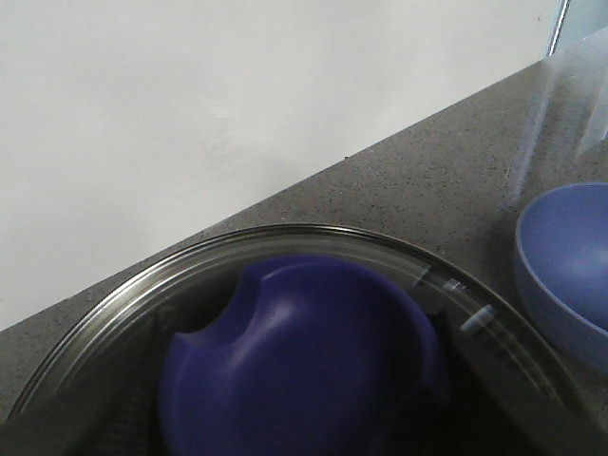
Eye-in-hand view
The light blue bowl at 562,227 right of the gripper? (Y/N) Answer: Y
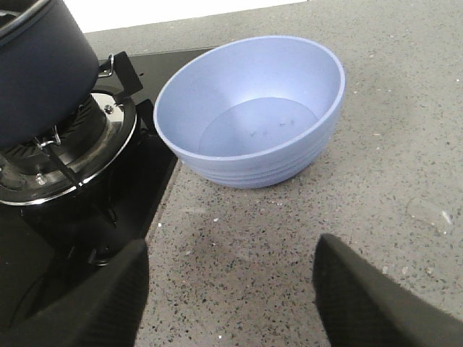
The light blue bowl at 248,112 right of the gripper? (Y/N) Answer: Y
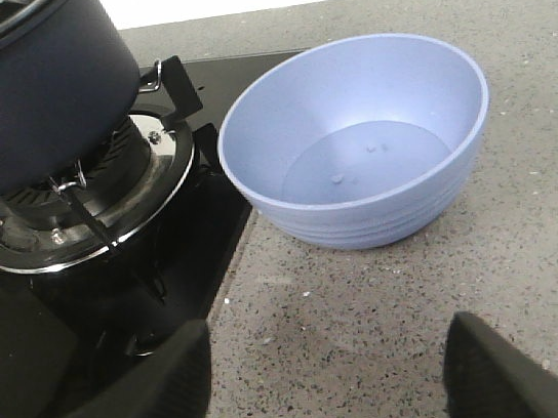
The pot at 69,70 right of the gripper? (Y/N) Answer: N
